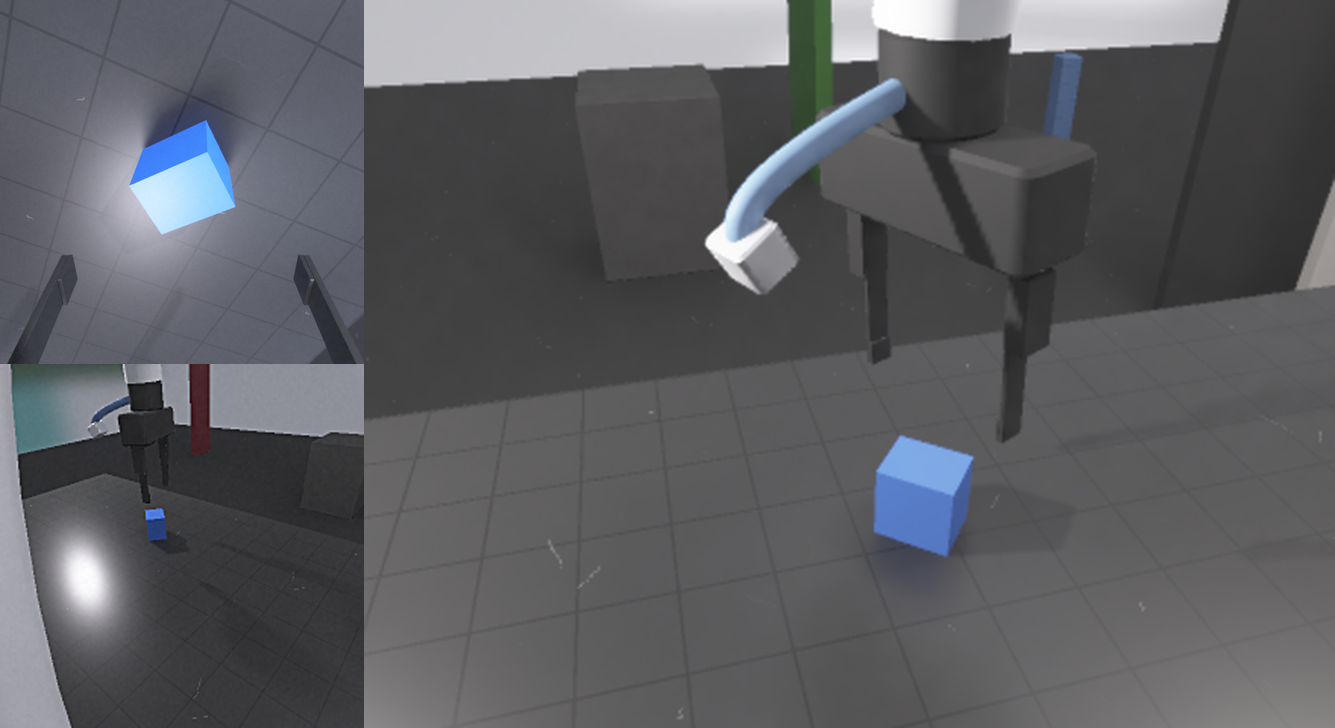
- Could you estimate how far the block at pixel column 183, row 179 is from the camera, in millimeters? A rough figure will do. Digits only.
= 178
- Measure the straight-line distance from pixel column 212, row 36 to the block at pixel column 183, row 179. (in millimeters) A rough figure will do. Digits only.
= 85
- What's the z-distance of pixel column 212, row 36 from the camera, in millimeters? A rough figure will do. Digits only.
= 188
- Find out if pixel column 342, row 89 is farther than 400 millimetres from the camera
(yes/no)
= no
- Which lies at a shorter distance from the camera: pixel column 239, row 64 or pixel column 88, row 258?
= pixel column 239, row 64
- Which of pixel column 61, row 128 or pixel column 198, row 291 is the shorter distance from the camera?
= pixel column 61, row 128
